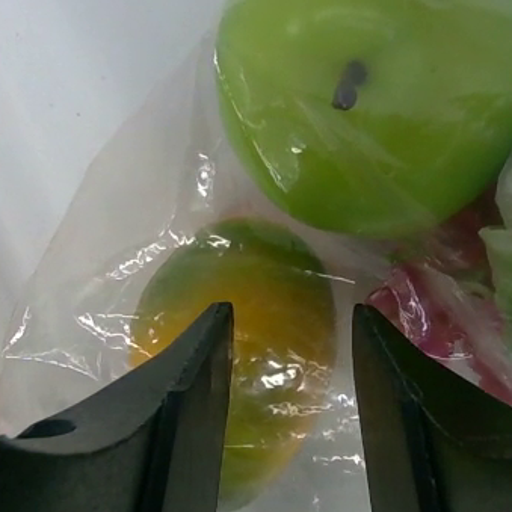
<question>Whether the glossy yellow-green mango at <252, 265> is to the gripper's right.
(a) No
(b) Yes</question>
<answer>a</answer>
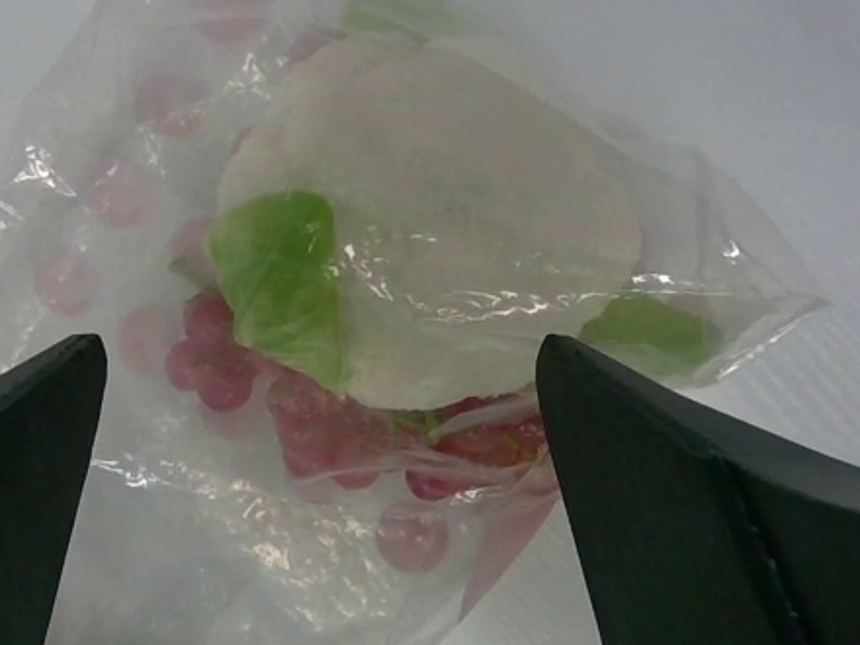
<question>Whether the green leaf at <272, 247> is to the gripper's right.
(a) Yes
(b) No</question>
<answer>b</answer>
